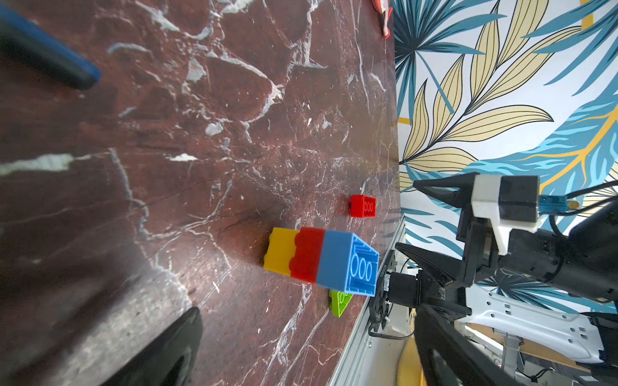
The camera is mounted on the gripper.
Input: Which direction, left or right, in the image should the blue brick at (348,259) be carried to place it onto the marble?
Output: left
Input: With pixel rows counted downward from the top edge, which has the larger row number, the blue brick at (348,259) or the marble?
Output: the blue brick
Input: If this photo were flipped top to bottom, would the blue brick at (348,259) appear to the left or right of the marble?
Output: right
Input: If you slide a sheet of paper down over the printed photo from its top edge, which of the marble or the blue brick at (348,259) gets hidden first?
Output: the marble
